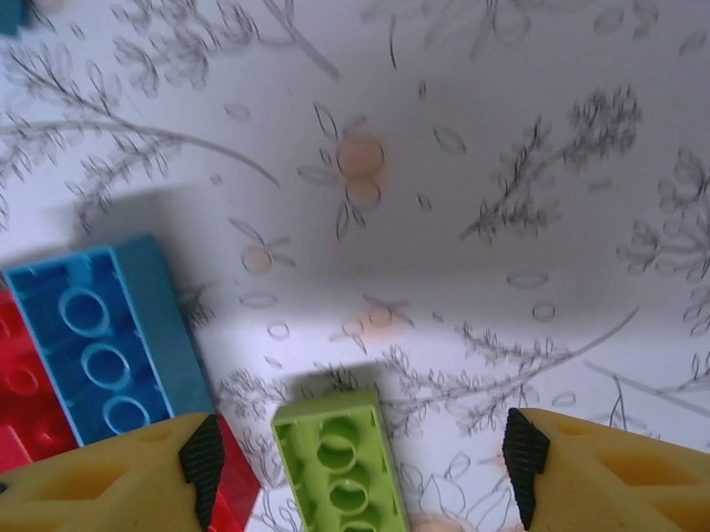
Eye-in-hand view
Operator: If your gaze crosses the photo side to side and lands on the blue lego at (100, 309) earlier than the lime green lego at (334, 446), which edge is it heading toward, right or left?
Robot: right
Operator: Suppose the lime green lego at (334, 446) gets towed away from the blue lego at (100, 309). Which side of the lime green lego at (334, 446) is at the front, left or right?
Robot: right
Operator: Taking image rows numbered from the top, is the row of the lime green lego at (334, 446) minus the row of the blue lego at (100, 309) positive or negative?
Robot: positive
